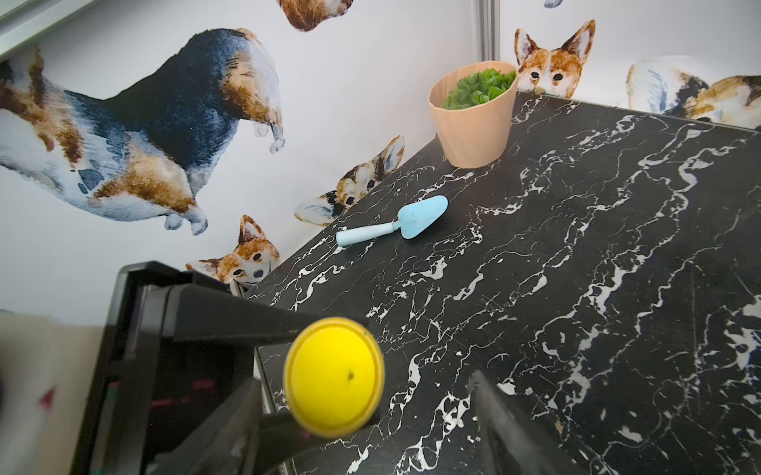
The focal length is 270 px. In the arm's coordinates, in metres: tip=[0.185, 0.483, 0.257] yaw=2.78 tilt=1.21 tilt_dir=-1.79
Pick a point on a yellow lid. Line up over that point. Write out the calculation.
Yellow lid: pixel (334, 373)
Going straight down, the gripper lands at: (371, 392)
Gap right in the image ≈ -0.006 m
Gap up in the image ≈ 0.002 m
Image right, in the arm's axes = (cos(yaw), sin(yaw)) = (cos(2.78), sin(2.78)) = (-0.935, 0.354)
Image up, in the arm's axes = (-sin(yaw), cos(yaw)) = (-0.354, -0.935)
Move = gap right × image right + gap up × image up = -0.006 × (-0.935, 0.354) + 0.002 × (-0.354, -0.935) = (0.005, -0.004) m
Goal = tip + move = (0.185, 0.483) + (0.005, -0.004) = (0.190, 0.479) m
Distance to move = √(0.005² + (-0.004)²) = 0.006 m
Lined up before moving (within 0.02 m)? 0.006 < 0.02, so yes
